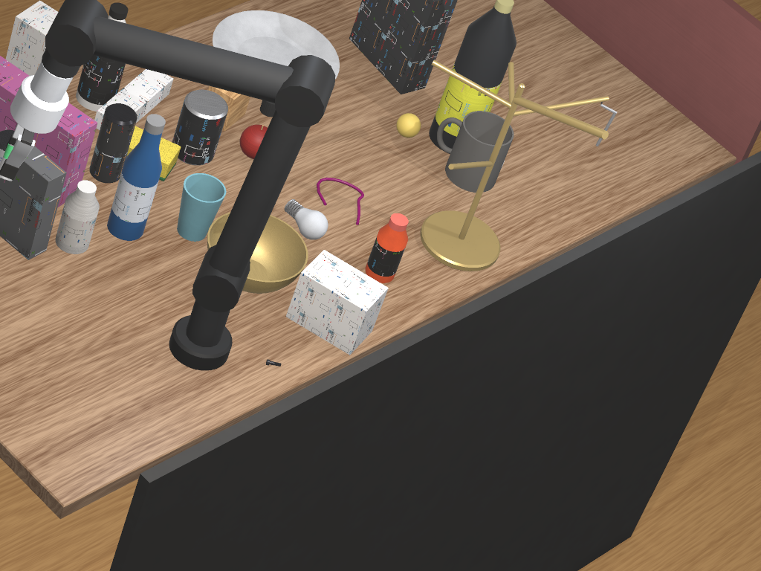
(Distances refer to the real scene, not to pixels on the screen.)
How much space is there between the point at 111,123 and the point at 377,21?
669 mm

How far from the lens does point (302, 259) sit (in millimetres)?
4395

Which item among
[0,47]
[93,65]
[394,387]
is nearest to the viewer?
[394,387]

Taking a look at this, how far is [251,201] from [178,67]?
245mm

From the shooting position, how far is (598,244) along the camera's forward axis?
14.436 ft

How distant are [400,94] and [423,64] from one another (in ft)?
0.224

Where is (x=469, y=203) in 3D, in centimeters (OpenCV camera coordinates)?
(15.2, -14.1, 469.5)

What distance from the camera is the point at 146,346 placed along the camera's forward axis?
13.869ft

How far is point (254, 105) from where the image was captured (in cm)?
472.9

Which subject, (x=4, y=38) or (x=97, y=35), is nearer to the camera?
(x=97, y=35)

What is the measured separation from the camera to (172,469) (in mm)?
3788

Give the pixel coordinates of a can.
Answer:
[200, 126]

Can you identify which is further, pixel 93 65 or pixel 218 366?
pixel 93 65

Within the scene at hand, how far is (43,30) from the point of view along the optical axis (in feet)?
14.474

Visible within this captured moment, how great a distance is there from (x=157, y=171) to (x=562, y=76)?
1018 millimetres

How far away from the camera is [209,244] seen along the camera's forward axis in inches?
170.86

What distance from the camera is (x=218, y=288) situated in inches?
161.88

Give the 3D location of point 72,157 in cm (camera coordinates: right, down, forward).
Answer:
(-48.7, -20.3, 433.4)
